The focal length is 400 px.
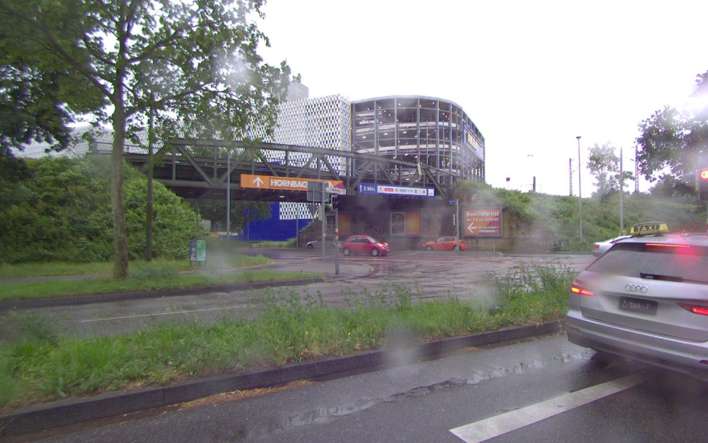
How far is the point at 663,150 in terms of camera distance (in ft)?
166

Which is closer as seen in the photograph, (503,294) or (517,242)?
(503,294)

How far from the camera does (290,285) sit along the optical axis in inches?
531

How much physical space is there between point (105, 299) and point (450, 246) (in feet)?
89.6

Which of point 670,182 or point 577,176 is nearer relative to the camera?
point 577,176

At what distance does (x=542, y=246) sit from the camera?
3753cm

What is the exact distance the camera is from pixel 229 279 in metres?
12.2

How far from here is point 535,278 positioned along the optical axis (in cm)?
854

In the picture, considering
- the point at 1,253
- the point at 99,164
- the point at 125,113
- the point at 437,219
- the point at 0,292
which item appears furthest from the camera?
the point at 437,219

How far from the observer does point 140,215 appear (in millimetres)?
23739

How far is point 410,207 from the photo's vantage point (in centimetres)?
4328

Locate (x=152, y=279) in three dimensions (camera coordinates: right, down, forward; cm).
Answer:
(-550, 154, 1127)

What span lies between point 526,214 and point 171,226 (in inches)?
1218

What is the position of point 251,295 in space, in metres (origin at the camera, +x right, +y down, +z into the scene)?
(-3.11, 2.17, 12.44)

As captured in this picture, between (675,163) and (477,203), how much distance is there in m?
29.3

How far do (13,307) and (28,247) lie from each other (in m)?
13.0

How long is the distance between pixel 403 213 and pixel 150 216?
26.6m

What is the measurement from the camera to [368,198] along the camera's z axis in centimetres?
4550

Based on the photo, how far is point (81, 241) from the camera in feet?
65.7

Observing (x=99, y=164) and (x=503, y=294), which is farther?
(x=99, y=164)

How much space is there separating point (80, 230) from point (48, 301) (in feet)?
45.8

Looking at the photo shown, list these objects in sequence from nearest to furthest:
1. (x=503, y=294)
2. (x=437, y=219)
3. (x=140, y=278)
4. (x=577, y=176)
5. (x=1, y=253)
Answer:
(x=503, y=294) < (x=140, y=278) < (x=1, y=253) < (x=577, y=176) < (x=437, y=219)

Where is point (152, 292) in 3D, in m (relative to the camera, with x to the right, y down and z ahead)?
(-5.21, 1.77, 10.69)
